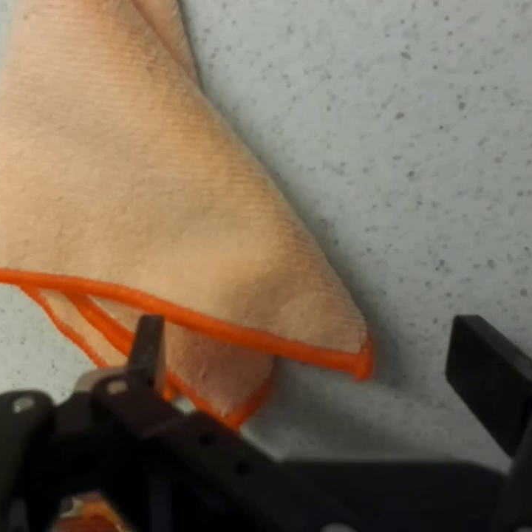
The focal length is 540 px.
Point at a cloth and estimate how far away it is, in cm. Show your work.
Pixel: (134, 220)
Edges: (9, 37), (239, 424)
Size in the image = √((239 − 9)² + (424 − 37)²) = 450 px
Physical size ≈ 15.0 cm
Distance from the camera = focal length × physical size / size in the image = 540 × 15.0 / 450 = 18.0 cm
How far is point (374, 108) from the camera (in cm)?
17.0
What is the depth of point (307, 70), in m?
0.173
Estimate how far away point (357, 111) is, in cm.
17.2
